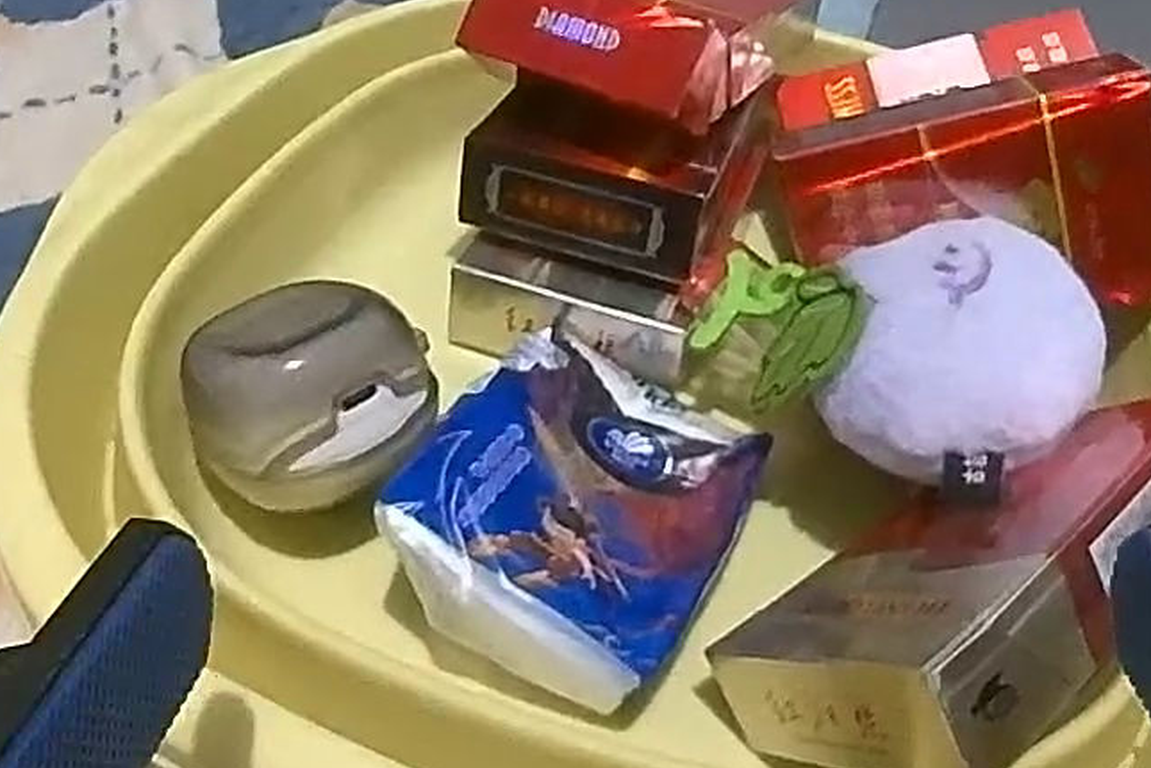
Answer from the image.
**Judging by the photo, is the blue tissue pack more to the left or more to the right than the purple plush?**
left

**From the grey case seen at (307, 393), in which camera directions and by how much does the pale yellow basin seen at (56, 277) lie? Left/right, up/down, forward/back please. Measure in m. Positive means right and up and forward.**
(-0.062, +0.019, +0.016)

**Robot gripper fingers open to 0.1 meters: is the blue tissue pack too wide to fit between them? Reply YES or NO.**
NO

**quick one: in the image, would the grey case seen at (307, 393) go down or up to get to the blue tissue pack?**
down

**Compared to the blue tissue pack, is the purple plush down or up on screen?**
up

